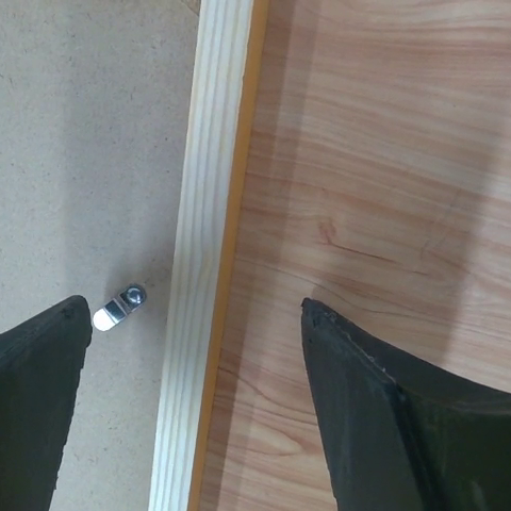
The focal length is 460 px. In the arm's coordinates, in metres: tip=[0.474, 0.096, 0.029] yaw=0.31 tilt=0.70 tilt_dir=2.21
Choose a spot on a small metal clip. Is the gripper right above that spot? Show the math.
Small metal clip: pixel (130, 298)
Where the gripper would land: (196, 308)
Gap right in the image ≈ -0.025 m
Gap up in the image ≈ 0.000 m
Image right, in the arm's axes = (cos(yaw), sin(yaw)) = (cos(0.31), sin(0.31)) = (0.952, 0.305)
Image up, in the arm's axes = (-sin(yaw), cos(yaw)) = (-0.305, 0.952)
Move = gap right · image right + gap up · image up = -0.025 · (0.952, 0.305) + 0.000 · (-0.305, 0.952) = (-0.024, -0.008) m
Goal = tip + move = (0.474, 0.096) + (-0.024, -0.008) = (0.450, 0.088) m
Length of the move = √((-0.024)² + (-0.008)²) = 0.025 m
Lined up (within 0.02 m)? 0.025 ≥ 0.02, so no
